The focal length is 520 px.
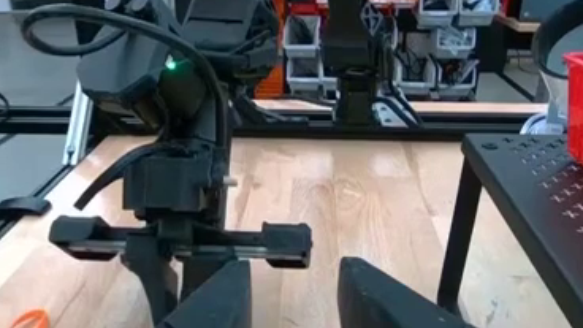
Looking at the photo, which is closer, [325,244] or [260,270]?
[260,270]

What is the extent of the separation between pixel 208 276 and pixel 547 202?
0.672 ft

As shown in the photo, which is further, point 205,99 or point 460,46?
point 460,46

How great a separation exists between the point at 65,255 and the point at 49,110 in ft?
1.306

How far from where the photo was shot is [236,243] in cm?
35.5

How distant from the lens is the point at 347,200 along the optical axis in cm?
55.7

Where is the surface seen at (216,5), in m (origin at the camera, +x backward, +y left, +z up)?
(-0.390, 0.058, 0.119)

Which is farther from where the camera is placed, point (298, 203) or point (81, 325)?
point (298, 203)

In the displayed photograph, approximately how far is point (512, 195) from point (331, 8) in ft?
1.376

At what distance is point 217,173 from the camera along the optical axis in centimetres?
33.3

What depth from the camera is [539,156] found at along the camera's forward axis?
0.317 meters

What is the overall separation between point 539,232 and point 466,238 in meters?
0.142

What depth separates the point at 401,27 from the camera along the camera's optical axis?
227.4 cm

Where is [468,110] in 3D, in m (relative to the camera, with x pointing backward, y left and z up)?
(-0.791, -0.258, 0.078)

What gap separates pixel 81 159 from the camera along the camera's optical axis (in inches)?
25.48

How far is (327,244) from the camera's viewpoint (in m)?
0.474

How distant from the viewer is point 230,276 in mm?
93

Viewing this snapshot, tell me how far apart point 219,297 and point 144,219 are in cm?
26.3

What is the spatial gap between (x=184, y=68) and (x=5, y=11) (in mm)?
5880

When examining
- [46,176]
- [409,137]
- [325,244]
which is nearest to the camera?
[325,244]

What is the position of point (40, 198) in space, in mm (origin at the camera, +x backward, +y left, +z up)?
(-532, 273, -38)

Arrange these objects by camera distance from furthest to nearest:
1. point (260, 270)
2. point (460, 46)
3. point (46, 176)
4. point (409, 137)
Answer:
1. point (460, 46)
2. point (409, 137)
3. point (46, 176)
4. point (260, 270)

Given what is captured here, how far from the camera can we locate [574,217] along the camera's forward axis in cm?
25.0
